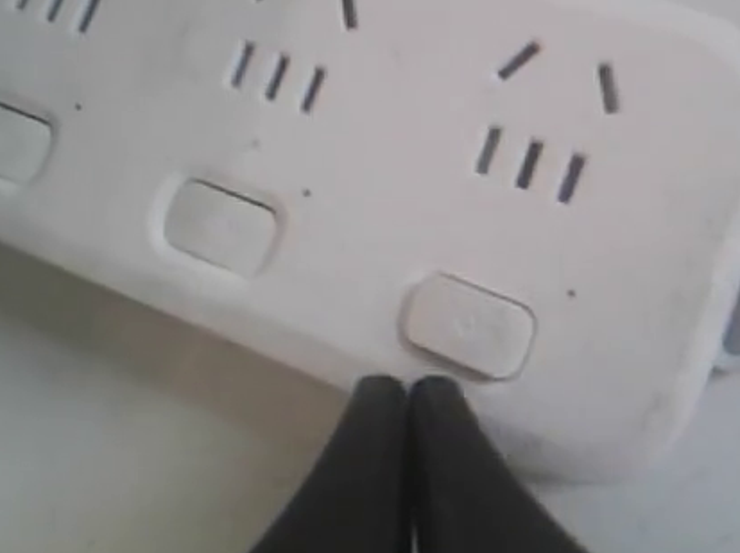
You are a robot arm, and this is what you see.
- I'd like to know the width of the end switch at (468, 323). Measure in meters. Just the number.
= 0.011
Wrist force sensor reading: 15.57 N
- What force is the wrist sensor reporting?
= The wrist sensor is reporting a force of 15.57 N.
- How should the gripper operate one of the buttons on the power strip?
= Keep the fingers closed and press gently on one side of the button, staying clear of the socket slots.
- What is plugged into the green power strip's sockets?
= The power strip is white rather than green, and nothing is plugged into the sockets in view.
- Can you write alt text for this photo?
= A dark two-fingered gripper reaches toward a white power strip with rectangular buttons below its sockets.
